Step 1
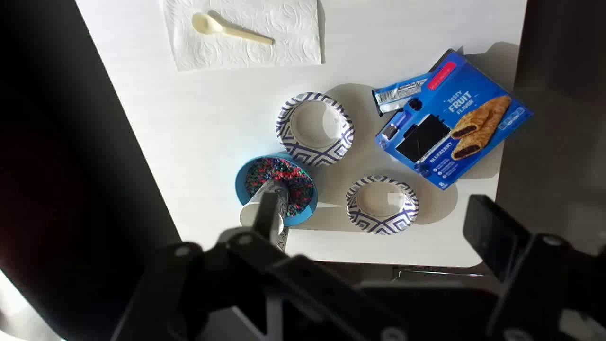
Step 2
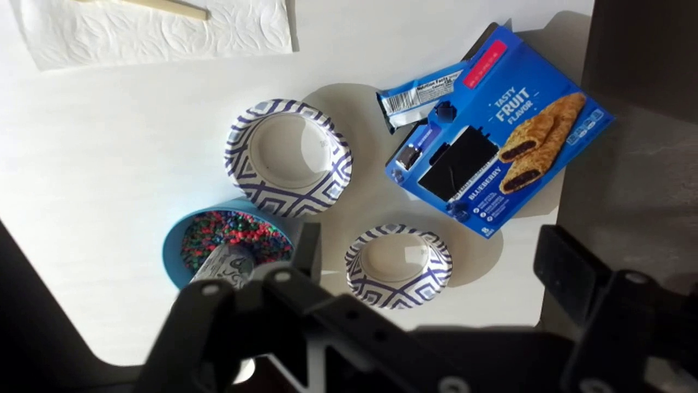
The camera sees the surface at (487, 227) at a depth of fifty centimetres.
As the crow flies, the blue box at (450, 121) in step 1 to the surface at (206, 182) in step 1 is fifty-four centimetres.
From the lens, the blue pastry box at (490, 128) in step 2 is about forty-three centimetres away.
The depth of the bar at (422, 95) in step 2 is forty-three centimetres.
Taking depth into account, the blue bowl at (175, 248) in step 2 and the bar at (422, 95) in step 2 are thirty-six centimetres apart.
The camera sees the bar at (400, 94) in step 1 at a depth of fifty-nine centimetres.
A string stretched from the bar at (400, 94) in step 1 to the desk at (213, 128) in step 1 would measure thirty-eight centimetres.
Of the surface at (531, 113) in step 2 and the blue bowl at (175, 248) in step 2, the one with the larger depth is the blue bowl at (175, 248) in step 2.
